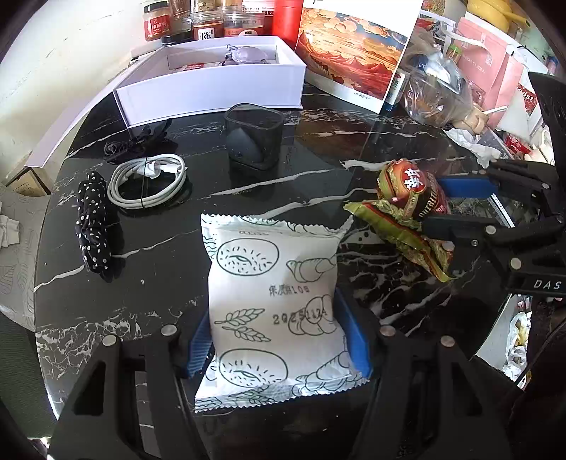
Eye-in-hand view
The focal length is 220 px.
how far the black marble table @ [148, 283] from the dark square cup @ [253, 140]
approx. 12.6 cm
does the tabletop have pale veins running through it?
yes, the dark tabletop has pale, marble-like veins.
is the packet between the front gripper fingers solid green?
no, that packet is white with black line drawings and a pale orange see-through middle.
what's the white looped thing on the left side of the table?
it looks like a coiled white cable.
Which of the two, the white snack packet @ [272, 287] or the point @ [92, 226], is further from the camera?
the point @ [92, 226]
